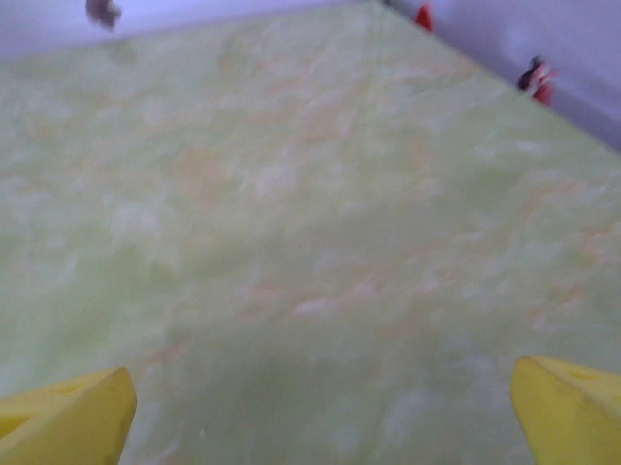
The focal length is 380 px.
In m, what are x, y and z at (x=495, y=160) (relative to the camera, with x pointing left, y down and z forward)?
(-0.109, -0.044, 0.226)

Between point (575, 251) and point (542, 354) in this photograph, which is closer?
point (542, 354)

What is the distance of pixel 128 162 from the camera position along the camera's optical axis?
237mm

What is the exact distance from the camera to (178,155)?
240mm

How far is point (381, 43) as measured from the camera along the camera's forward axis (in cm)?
35.3

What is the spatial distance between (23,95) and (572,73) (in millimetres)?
435

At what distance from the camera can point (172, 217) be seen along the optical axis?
20.1 centimetres

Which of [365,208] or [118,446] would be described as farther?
[365,208]

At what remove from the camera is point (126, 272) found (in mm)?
176

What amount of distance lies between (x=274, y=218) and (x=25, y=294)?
119 millimetres

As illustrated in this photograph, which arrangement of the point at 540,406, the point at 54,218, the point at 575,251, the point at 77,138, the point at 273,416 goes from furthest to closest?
the point at 77,138, the point at 54,218, the point at 575,251, the point at 273,416, the point at 540,406

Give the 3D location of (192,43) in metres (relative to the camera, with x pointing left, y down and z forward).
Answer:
(0.118, -0.187, 0.367)

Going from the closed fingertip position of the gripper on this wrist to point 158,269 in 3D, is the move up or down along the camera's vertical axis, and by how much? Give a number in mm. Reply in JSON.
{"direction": "up", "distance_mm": 19}

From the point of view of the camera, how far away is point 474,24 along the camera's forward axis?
0.36 meters

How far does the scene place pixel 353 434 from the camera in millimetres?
127

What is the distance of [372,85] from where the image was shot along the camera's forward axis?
0.30 metres

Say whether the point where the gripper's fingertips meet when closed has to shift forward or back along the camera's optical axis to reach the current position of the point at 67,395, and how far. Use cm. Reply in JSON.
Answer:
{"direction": "back", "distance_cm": 1.7}

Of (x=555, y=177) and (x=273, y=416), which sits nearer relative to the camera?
(x=273, y=416)

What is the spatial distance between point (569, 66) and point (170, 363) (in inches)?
13.45

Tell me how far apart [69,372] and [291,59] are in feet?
0.95

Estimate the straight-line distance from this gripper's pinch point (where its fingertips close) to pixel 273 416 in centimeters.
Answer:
5.0

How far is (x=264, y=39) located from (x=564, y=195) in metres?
0.30

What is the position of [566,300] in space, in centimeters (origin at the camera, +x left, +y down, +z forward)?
(-10.7, 2.9, 15.9)

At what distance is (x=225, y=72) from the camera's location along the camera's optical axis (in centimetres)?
32.1

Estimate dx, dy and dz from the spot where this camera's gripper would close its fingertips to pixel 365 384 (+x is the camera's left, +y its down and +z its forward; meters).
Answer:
(-0.017, 0.019, 0.045)

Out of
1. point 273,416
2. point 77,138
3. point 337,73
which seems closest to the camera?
point 273,416

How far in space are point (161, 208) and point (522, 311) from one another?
0.18 meters
